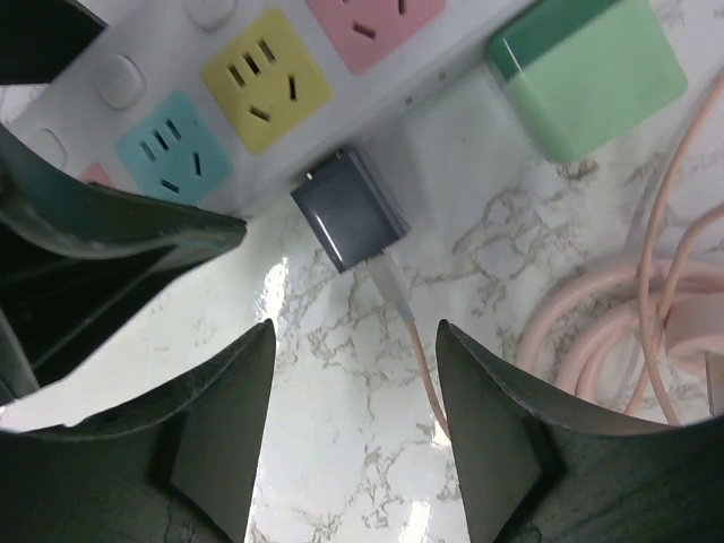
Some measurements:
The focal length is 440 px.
Seen from the camera, is the motion right or left when the hand shifts sideways from where the socket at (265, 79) is to where the mint green adapter is?
Answer:
Right
If this photo were flipped top-to-bottom, would the mint green adapter appear to the right or left of the socket?
Answer:
Right
Moving the long white power strip which way, left or right, would make it more off-centre in the picture?
Answer:
Left
